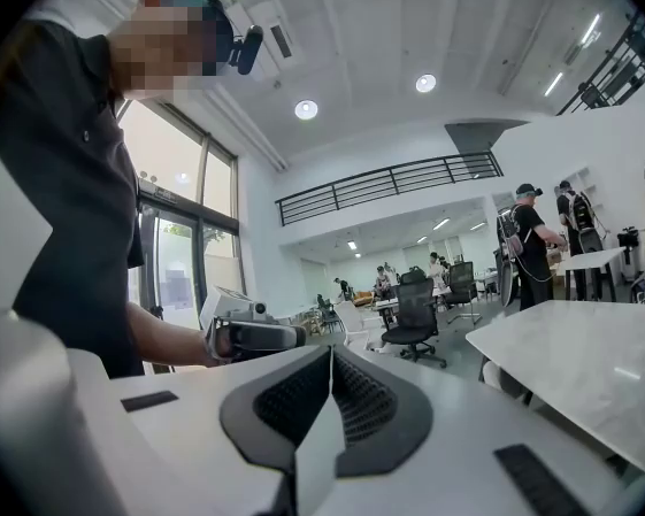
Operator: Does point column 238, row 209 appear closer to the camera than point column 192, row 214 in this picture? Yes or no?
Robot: No
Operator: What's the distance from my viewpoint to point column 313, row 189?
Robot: About 14.3 feet
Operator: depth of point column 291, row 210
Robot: About 14.9 feet
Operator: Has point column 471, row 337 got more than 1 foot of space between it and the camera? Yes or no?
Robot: Yes
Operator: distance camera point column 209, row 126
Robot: About 8.9 feet
